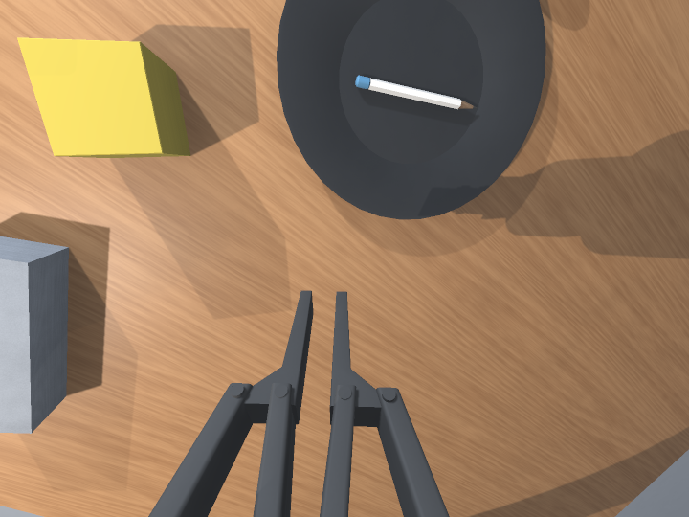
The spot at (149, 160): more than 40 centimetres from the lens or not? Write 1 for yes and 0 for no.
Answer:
0
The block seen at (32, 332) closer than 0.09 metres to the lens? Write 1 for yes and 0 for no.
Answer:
0
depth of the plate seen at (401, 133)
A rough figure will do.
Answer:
About 23 centimetres.
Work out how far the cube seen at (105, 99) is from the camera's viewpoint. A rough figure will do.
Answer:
About 15 centimetres.
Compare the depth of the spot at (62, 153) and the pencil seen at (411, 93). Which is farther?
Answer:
The pencil seen at (411, 93).
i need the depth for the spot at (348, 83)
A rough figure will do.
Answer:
About 21 centimetres.
